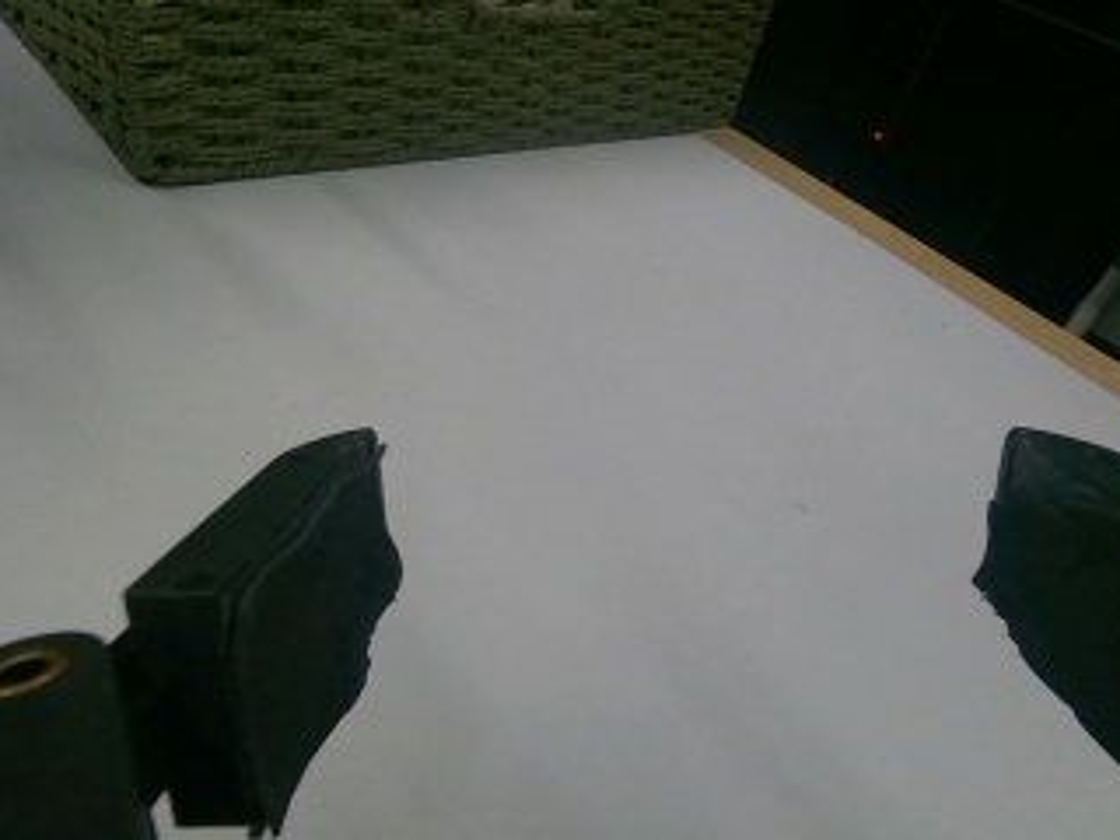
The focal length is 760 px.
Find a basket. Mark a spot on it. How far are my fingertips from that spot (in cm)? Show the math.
Where the fingertips would meet: at (678, 464), depth ≈ 11.2 cm
Basket: at (225, 89), depth ≈ 29.9 cm
Ahead = object depth − fingertip depth = 29.9 − 11.2 = 18.7 cm
Right of the fingertips ≈ -16.4 cm
Down from the fingertips ≈ -13.7 cm
Total distance = √(ahead² + right² + down²) = √(18.7² + (-16.4)² + (-13.7)²) = 28.4 cm
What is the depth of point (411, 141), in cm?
36.8
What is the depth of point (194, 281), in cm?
26.5
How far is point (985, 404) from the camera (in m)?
0.35
